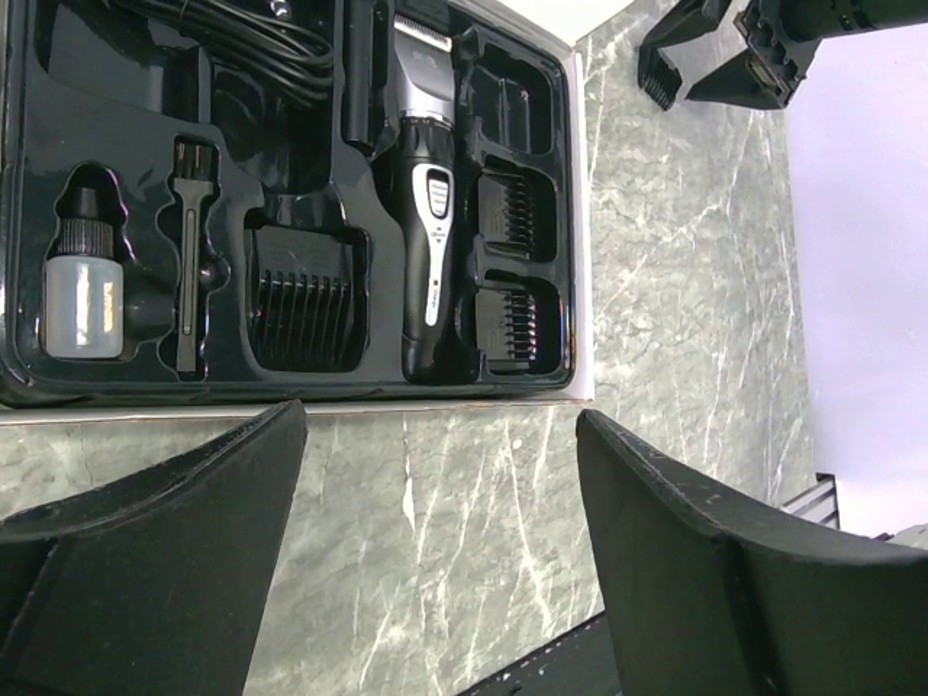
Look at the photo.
Operator: Locate a hair clipper with one point.
Robot: (428, 218)
Operator: Locate the brush and estimate the distance from the camera (mm).
Robot: (190, 277), 195 mm
Operator: What's the straight-line gap from fingertip to the small bottle at (80, 297) (mm)?
Robot: The Euclidean distance from the gripper fingertips to the small bottle at (80, 297) is 119 mm.
